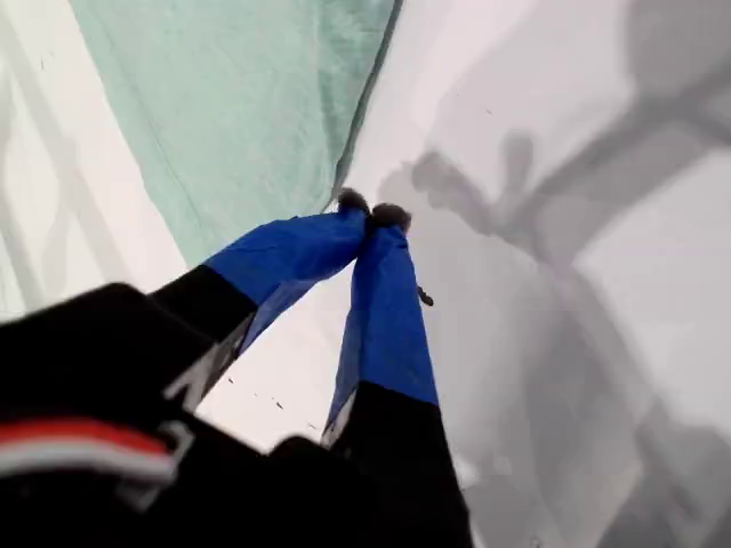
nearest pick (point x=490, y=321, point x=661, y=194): point x=661, y=194
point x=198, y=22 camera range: 0.29 m
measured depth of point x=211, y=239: 0.32 m
